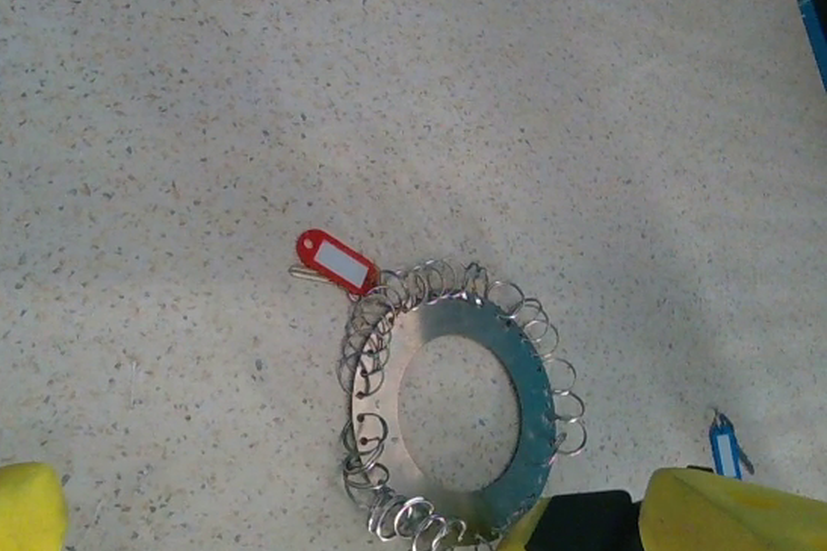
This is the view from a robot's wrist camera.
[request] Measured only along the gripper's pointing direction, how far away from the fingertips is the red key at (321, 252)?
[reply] About 21.9 centimetres along the axis.
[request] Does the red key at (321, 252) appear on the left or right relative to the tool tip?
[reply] Left for the red key at (321, 252).
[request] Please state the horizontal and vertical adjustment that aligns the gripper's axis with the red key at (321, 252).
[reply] Shift 1.7 centimetres left and 5.6 centimetres down.
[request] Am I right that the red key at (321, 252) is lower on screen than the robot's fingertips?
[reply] No.
